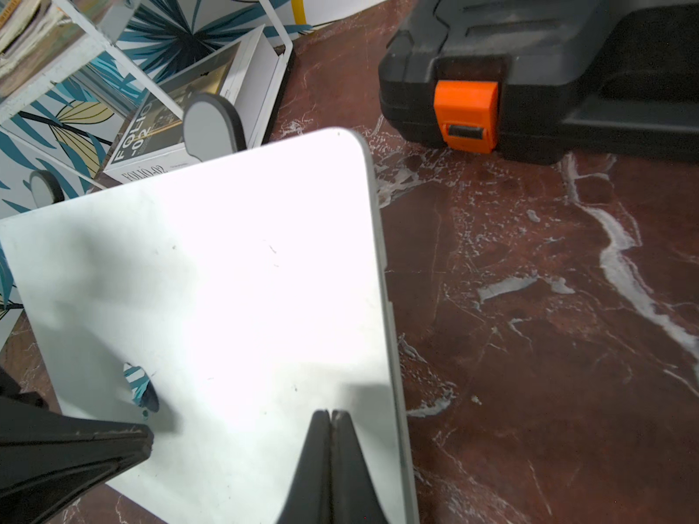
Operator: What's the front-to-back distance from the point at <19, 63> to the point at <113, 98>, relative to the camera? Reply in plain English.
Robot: The depth of the point at <113, 98> minus the depth of the point at <19, 63> comes out to 39.4 cm.
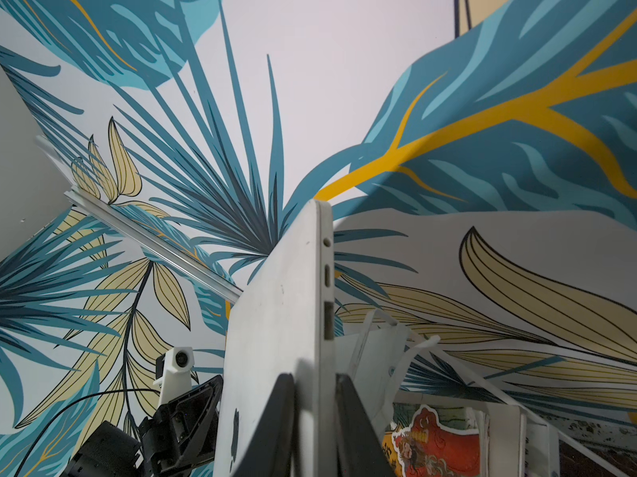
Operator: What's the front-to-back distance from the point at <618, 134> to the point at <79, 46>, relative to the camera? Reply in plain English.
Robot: The depth of the point at <79, 46> minus the depth of the point at <618, 134> comes out to 13.6 cm.
